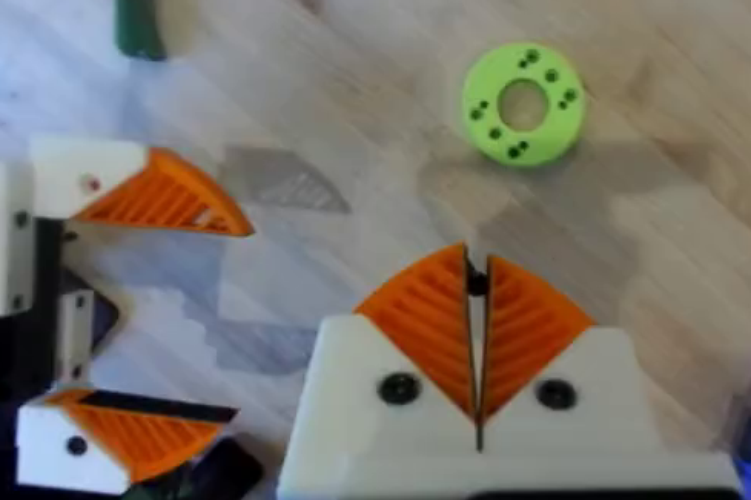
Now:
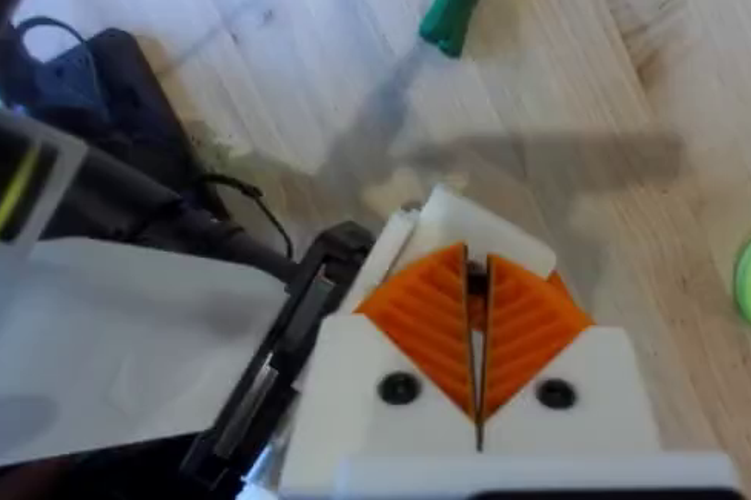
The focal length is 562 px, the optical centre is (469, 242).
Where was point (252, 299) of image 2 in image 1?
out of view
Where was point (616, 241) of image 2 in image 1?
[359, 145]
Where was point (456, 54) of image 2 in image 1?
[162, 57]
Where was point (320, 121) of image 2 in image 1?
hidden
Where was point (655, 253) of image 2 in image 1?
[394, 141]
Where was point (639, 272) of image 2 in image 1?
[390, 161]
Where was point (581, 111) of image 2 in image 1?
[278, 55]
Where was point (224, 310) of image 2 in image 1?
out of view
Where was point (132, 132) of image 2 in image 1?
out of view
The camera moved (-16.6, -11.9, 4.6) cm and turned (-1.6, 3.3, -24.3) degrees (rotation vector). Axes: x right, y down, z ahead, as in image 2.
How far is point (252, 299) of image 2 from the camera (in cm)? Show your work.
Same point in image 1: out of view, so can't triangulate
Depth by eye ≈ 18.1 cm
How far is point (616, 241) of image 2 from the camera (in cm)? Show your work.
Same point in image 1: (359, 145)
Lens distortion: small
Without the rotation = (359, 145) rotated by (1.6, -3.3, 24.3) degrees = (379, 84)
Parallax in x = 379 - 616 = -237 px
Pixels from centre = 379 - 469 = -90 px
Depth = (focal length * move right - pixels from centre * move ahead) / parallax = (562 * (-16.6) - (-90) * 4.6) / (-237) = (-9329.2 - (-414)) / (-237) = -8915.2 / (-237) = 37.6 cm
